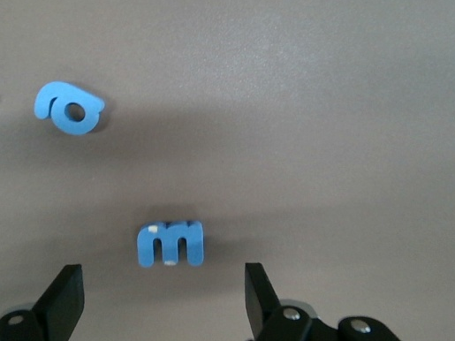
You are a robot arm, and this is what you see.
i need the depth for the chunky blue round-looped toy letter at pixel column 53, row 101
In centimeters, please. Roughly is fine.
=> Looking through the camera, the chunky blue round-looped toy letter at pixel column 53, row 101 is about 18cm away.
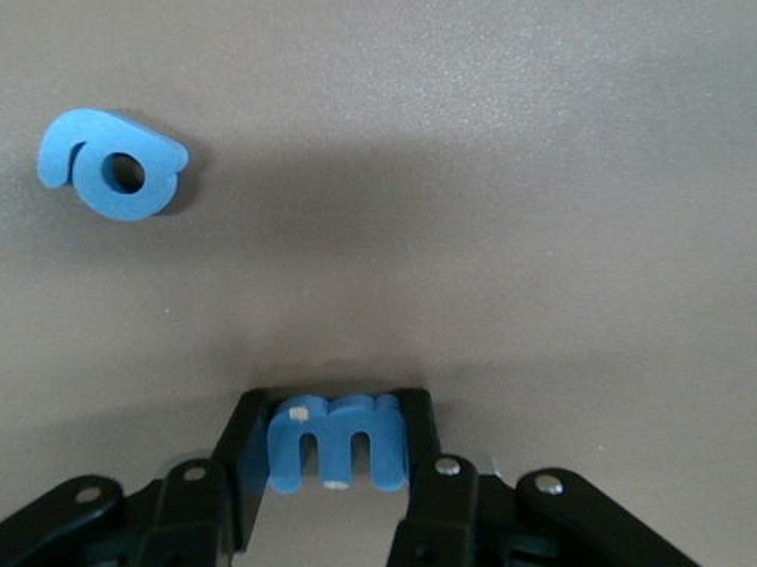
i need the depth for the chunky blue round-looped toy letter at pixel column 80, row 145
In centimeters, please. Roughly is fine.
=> Looking through the camera, the chunky blue round-looped toy letter at pixel column 80, row 145 is about 14cm away.
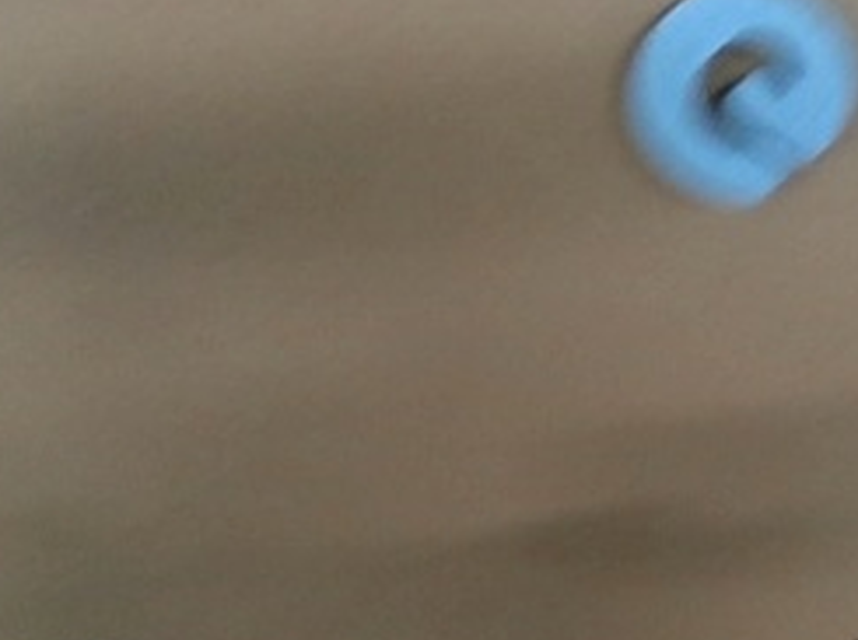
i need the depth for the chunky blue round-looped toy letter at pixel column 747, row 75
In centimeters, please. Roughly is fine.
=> Looking through the camera, the chunky blue round-looped toy letter at pixel column 747, row 75 is about 21cm away.
